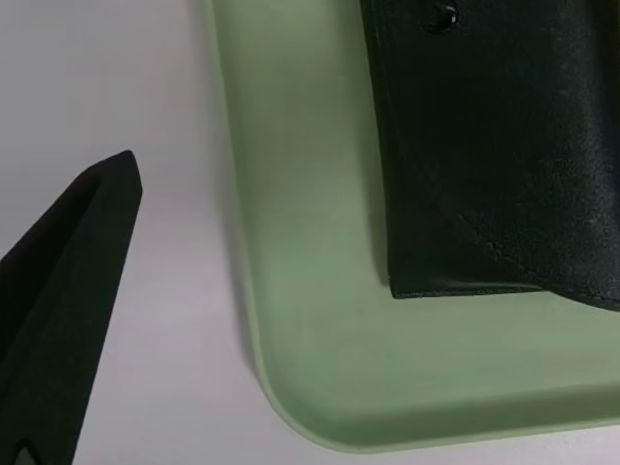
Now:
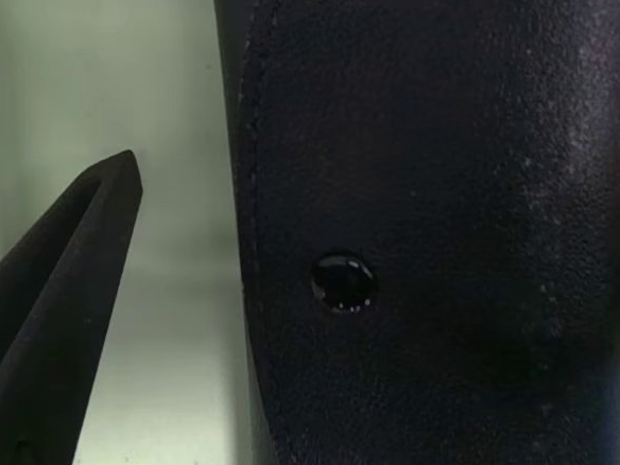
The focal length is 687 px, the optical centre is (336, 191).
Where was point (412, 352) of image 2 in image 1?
[482, 51]
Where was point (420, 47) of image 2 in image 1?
out of view
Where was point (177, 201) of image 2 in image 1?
[319, 21]
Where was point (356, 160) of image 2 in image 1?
out of view
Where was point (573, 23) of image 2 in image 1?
out of view
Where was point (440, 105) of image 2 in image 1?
out of view
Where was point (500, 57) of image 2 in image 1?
out of view
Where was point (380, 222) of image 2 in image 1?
out of view
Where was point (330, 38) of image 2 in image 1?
out of view
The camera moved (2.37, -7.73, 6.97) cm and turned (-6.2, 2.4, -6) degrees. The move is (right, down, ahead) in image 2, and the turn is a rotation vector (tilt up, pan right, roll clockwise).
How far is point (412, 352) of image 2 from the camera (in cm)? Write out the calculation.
Same point in image 1: (482, 51)
Lens distortion: small
Without the rotation = (482, 51) rotated by (6.2, -2.4, 6) degrees = (474, -12)
Disparity in y = -12 - 352 = -364 px
Pixels from centre = -12 - 191 = -203 px
Depth = (focal length * move down - pixels from centre * move ahead) / disparity = (687 * (-7.73) - (-203) * 6.97) / (-364) = (-5310.51 - (-1414.91)) / (-364) = -3895.6 / (-364) = 10.7 cm
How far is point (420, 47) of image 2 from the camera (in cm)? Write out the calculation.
Same point in image 1: out of view, so can't triangulate
Depth by eye: about 9.5 cm
